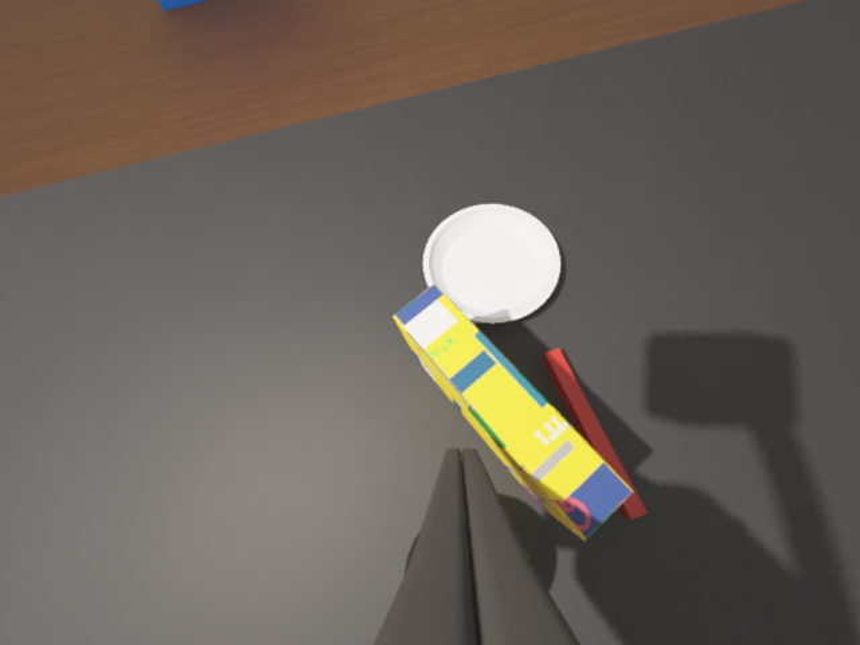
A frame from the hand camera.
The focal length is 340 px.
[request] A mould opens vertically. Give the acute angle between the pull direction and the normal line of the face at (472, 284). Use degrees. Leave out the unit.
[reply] 0
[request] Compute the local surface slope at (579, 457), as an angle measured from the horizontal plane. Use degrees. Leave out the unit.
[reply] 0
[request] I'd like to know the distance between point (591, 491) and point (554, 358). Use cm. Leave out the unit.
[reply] 9.6
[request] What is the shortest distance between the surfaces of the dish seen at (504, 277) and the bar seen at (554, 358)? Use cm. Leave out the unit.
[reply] 2.6
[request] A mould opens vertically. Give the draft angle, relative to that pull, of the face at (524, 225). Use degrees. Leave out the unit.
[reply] 40
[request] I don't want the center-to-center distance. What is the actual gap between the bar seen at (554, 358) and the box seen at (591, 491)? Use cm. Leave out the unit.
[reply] 1.7
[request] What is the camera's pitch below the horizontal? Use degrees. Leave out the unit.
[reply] 69
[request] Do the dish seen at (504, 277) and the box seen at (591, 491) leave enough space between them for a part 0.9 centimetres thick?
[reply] Yes
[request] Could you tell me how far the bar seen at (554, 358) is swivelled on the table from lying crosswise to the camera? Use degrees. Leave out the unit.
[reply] 70
